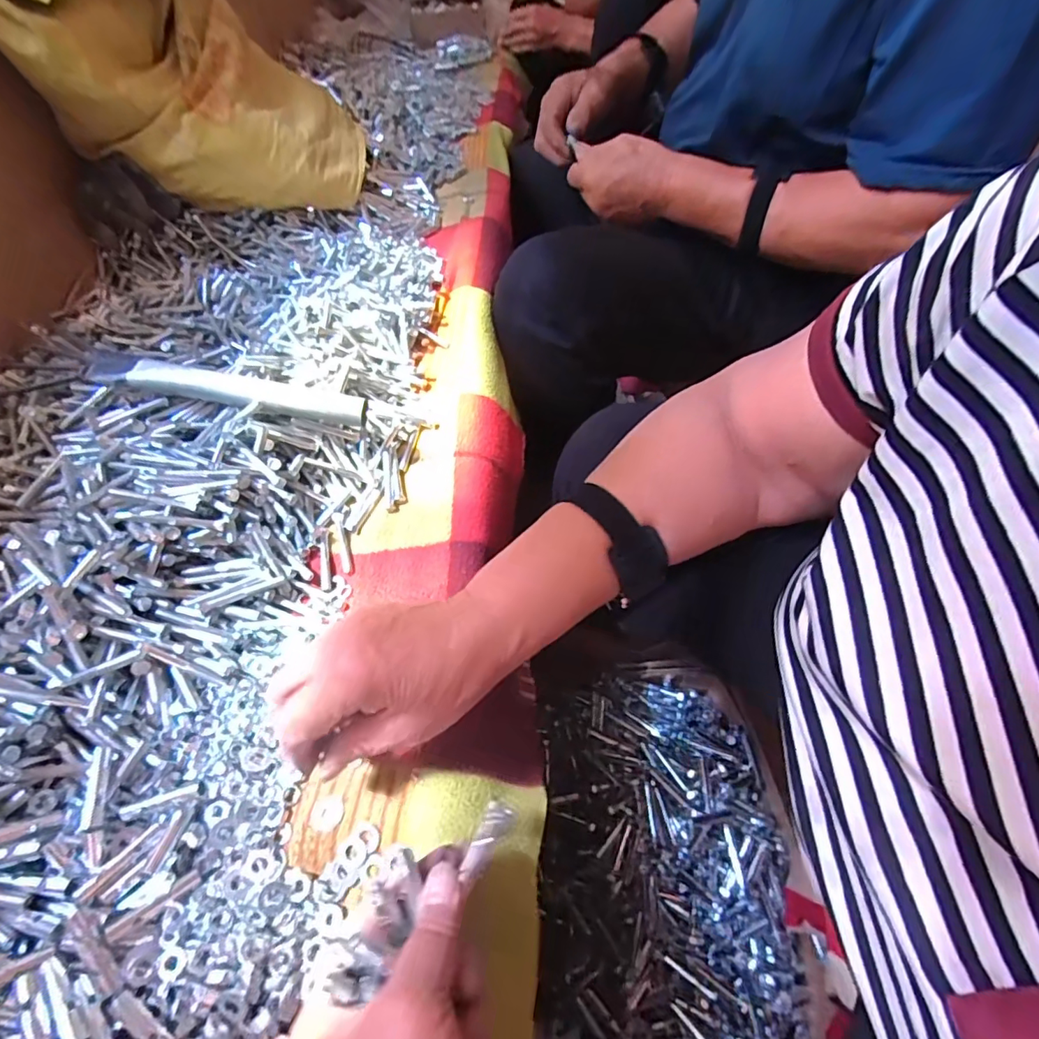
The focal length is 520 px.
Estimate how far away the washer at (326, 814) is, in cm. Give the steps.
Edge pixels: (326, 796), (326, 833)
True size: about 2.3 cm
Size in pixels = 833 - 796 = 37 px
Distance = focal length * true size / size in pixels = 520 * 2.3 / 37 = 32.3 cm
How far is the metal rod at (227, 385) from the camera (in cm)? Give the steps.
Edge pixels: (90, 364), (366, 413)
True size: about 23.0 cm
Size in pixels = sqrt((366 - 90)^2 + (413 - 364)^2) = 280 px
Distance = focal length * true size / size in pixels = 520 * 23.0 / 280 = 42.7 cm
